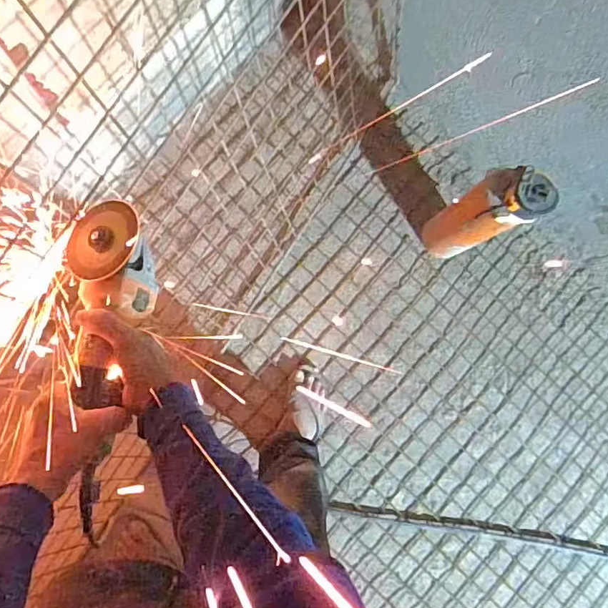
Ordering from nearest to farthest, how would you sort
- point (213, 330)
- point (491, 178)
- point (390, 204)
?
point (491, 178) → point (213, 330) → point (390, 204)

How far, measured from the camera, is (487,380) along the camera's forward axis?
1.330m

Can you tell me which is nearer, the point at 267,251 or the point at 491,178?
the point at 491,178

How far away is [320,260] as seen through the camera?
1309 millimetres

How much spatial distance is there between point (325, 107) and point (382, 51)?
0.568 ft

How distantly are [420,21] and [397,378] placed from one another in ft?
2.646

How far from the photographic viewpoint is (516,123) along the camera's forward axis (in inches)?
46.19

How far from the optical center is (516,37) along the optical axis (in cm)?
99.3

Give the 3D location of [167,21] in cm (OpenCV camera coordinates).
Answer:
(-24.5, -50.6, 93.2)

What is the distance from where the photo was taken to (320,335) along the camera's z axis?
4.224 ft

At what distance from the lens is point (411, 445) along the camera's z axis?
129.6 cm

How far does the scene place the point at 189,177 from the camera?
50.99 inches

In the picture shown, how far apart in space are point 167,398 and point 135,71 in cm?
71.4

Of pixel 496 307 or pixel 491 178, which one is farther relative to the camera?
pixel 496 307

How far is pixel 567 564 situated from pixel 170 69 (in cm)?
146.6

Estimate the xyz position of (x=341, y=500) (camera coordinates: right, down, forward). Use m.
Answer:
(0.090, 0.473, 1.272)

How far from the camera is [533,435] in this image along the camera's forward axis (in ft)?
4.380

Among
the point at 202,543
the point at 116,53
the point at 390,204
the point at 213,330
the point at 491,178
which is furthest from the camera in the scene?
the point at 390,204

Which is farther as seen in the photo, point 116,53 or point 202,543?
point 116,53

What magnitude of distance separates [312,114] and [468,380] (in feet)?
2.473

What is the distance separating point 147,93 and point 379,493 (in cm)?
104.2

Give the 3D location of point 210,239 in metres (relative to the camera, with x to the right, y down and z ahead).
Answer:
(-0.227, -0.156, 1.268)

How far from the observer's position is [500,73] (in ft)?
3.562
